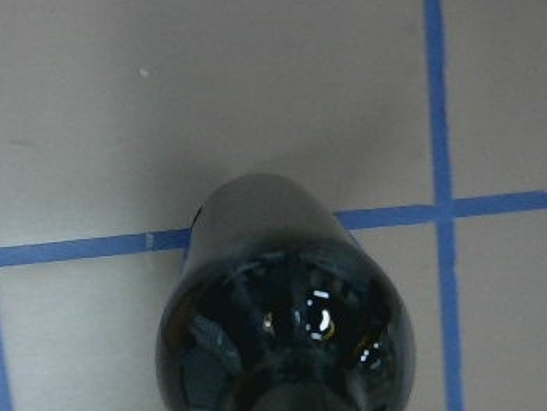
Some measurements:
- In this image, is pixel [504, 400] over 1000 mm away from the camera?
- No
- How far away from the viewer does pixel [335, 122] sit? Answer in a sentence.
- Relative to the camera, pixel [335, 122] sits at a depth of 373 mm.
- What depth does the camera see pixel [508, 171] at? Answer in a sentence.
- Relative to the camera, pixel [508, 171] sits at a depth of 383 mm.
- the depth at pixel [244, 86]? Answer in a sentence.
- From the lens, pixel [244, 86] is about 368 mm away.
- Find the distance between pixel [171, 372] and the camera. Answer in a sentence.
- Looking through the camera, pixel [171, 372] is about 193 mm away.
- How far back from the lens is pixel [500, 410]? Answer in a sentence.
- Relative to the camera, pixel [500, 410] sits at a depth of 395 mm.
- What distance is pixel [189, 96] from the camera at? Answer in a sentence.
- Along the camera's viewing axis, pixel [189, 96] is 367 mm out.
